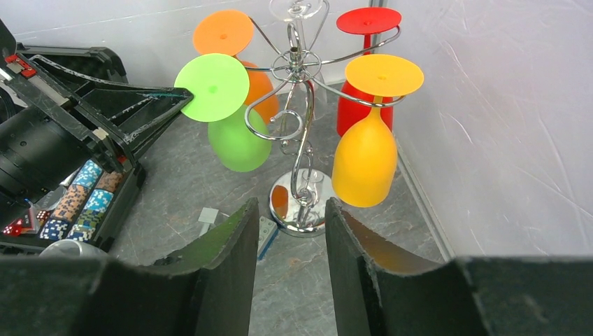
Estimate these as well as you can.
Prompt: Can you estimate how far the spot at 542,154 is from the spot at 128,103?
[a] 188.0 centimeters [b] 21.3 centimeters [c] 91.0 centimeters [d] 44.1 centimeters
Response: [d] 44.1 centimeters

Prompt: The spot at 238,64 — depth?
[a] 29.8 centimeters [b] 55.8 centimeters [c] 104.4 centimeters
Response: [a] 29.8 centimeters

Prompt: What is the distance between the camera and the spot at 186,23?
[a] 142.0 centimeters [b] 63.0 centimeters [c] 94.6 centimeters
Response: [b] 63.0 centimeters

